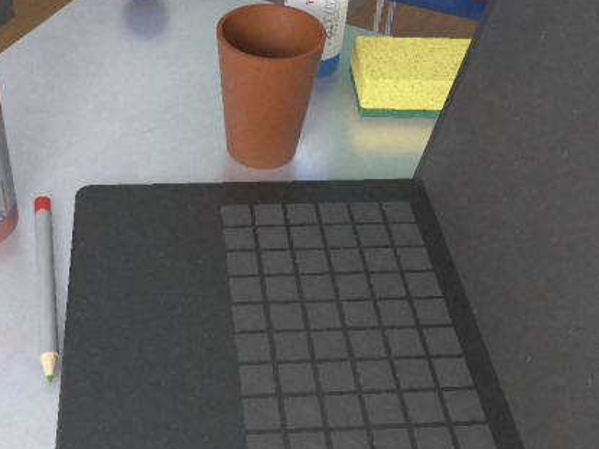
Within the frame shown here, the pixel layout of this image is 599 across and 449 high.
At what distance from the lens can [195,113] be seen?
1.895ft

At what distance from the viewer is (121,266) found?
453 mm

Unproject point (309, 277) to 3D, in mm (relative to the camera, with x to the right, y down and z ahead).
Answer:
(5, 28, 460)

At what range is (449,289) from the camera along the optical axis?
466 mm

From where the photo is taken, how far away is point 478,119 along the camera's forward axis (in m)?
0.452

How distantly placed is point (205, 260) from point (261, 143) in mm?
96

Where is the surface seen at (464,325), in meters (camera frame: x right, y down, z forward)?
(0.083, 0.051, 0.448)

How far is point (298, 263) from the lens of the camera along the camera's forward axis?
466 mm

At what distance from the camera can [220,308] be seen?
1.440 ft

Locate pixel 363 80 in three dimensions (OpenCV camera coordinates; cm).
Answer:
(4.3, -9.7, 58.0)

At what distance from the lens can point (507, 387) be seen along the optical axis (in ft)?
1.335

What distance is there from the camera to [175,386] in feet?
1.317

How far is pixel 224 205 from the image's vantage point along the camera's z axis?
1.620ft
